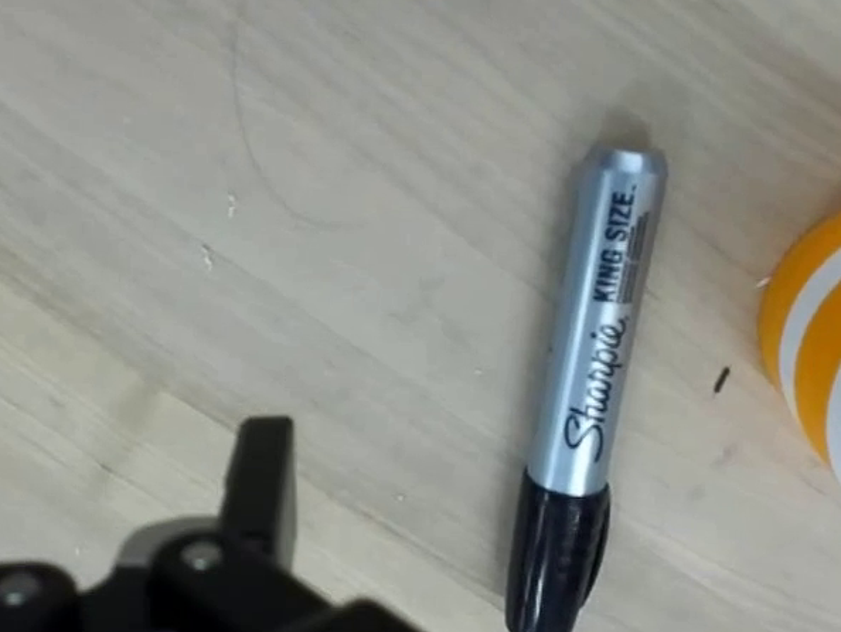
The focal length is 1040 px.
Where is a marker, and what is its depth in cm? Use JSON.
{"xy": [562, 512], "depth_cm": 27.9}
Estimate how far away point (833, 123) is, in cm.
25.9
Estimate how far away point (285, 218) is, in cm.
27.4
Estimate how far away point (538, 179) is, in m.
0.27
